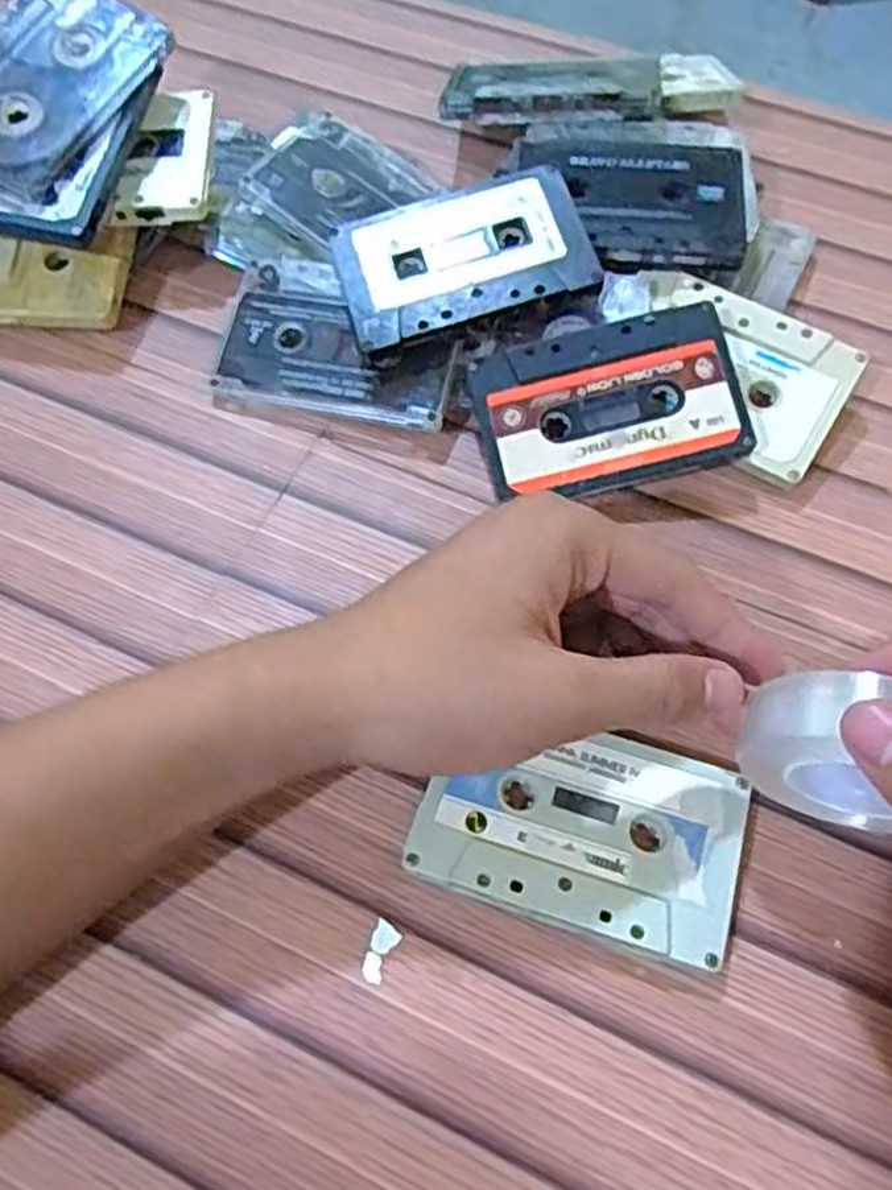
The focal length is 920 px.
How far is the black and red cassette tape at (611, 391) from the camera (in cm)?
36.0
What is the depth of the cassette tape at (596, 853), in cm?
29.8
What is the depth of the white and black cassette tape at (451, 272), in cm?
37.4
